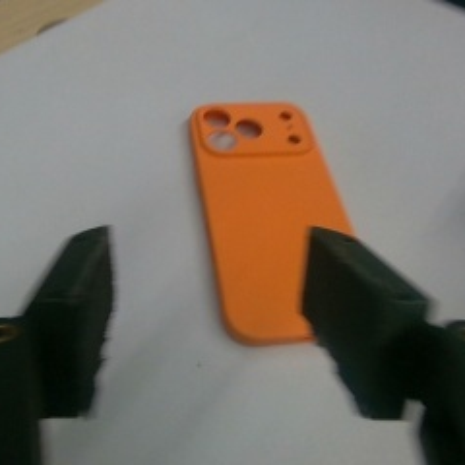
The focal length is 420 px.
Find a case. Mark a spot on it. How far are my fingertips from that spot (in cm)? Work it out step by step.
Where the fingertips would meet: at (208, 260), depth ≈ 11.4 cm
Case: at (266, 212), depth ≈ 22.0 cm
Ahead = object depth - fingertip depth = 22.0 - 11.4 = 10.6 cm
Right of the fingertips ≈ 3.9 cm
Down from the fingertips ≈ -1.8 cm
Distance = sqrt(ahead^2 + right^2 + down^2) = sqrt(10.6^2 + 3.9^2 + (-1.8)^2) = 11.4 cm
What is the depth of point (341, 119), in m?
0.276
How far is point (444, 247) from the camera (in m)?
0.227
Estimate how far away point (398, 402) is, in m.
0.074
